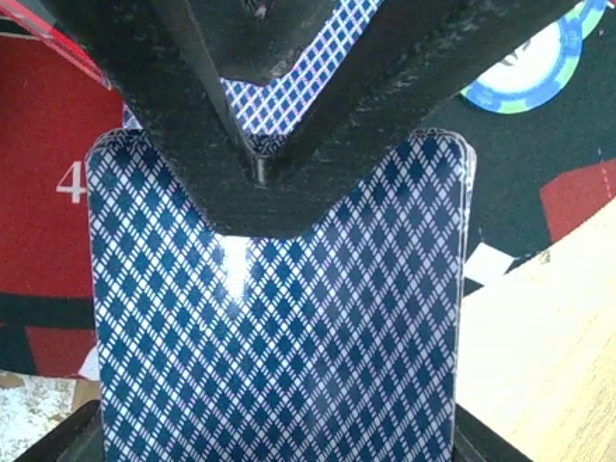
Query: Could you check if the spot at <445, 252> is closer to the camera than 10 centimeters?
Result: yes
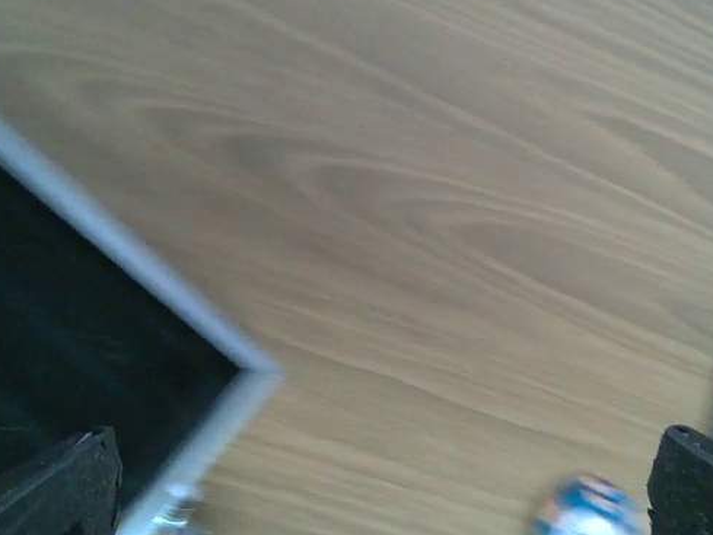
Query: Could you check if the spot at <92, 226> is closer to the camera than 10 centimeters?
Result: no
